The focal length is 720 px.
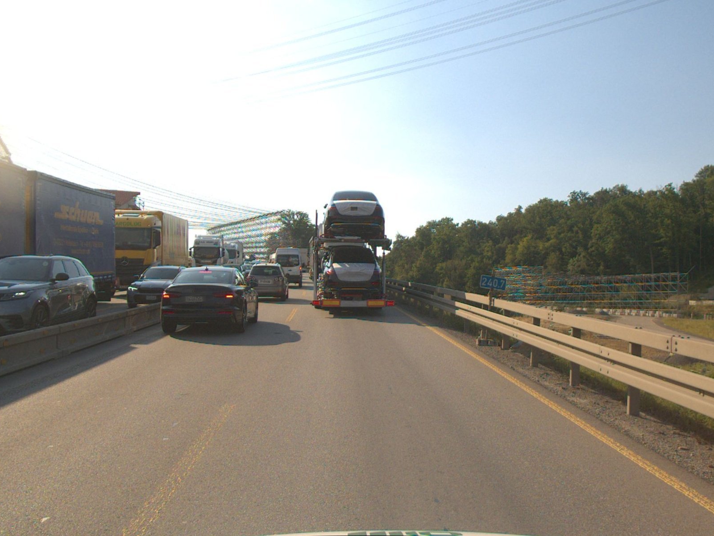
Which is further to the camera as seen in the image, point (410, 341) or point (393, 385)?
point (410, 341)

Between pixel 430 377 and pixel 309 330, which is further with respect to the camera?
pixel 309 330

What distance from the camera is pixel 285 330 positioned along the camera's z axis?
16996 millimetres

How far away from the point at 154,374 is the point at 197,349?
305 centimetres

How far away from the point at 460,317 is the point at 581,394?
10026mm

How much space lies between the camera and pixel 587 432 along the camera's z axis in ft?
22.4

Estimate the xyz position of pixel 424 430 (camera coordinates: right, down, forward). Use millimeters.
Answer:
(641, 1480, 6874)

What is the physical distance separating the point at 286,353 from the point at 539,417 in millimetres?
6243

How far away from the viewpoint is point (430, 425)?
713 centimetres

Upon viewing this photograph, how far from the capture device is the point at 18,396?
8.42 meters

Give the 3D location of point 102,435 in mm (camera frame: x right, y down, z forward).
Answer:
(-2284, 1430, 6516)

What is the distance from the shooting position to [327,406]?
800cm

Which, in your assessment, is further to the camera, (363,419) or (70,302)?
(70,302)

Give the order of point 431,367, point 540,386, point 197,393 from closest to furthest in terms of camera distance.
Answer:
point 197,393, point 540,386, point 431,367

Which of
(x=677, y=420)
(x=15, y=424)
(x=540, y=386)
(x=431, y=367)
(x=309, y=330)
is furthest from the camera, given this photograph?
(x=309, y=330)

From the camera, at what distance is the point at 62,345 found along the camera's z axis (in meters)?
12.2

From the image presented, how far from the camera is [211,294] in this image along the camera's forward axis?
593 inches

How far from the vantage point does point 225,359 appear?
11905 millimetres

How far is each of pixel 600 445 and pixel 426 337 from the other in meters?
9.31

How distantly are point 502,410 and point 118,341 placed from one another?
929cm

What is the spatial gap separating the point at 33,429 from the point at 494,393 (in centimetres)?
526

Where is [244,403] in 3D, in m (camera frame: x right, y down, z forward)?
(-1.26, 1.44, 8.12)

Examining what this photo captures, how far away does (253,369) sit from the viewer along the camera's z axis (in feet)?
35.3
